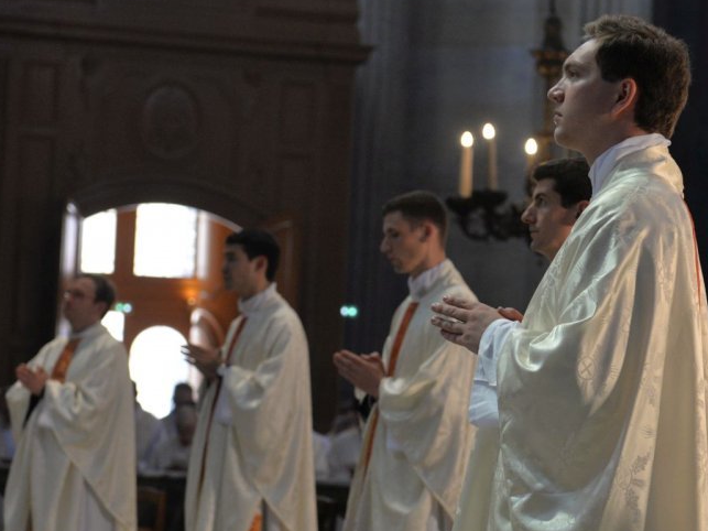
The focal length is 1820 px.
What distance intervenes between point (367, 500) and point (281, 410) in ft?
4.08

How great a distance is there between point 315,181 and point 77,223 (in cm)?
229

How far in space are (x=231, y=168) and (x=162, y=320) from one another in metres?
7.45

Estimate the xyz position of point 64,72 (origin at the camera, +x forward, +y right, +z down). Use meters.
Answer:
(17.00, -2.68, -1.79)

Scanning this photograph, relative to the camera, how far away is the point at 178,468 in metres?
12.6

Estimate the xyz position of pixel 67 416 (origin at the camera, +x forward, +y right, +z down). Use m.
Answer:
(8.84, -1.39, 0.73)

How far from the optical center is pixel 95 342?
900 cm

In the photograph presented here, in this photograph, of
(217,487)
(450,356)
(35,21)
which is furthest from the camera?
(35,21)

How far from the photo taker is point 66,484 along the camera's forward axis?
8.83m

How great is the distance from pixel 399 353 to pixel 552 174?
6.04ft

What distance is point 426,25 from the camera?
19626 mm

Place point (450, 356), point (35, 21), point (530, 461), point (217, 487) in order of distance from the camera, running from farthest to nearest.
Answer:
point (35, 21)
point (217, 487)
point (450, 356)
point (530, 461)

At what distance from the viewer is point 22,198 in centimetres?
1688

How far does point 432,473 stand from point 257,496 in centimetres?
135

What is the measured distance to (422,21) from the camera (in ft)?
64.4

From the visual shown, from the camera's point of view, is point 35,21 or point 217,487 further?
point 35,21

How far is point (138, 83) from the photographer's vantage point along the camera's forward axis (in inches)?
678

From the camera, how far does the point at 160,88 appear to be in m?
17.3

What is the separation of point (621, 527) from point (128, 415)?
5.77 metres

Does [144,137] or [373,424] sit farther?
[144,137]

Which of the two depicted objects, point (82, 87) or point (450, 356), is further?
point (82, 87)

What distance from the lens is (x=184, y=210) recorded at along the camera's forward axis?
26.6 metres

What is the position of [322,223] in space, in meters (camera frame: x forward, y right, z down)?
(17.25, -0.30, -0.40)
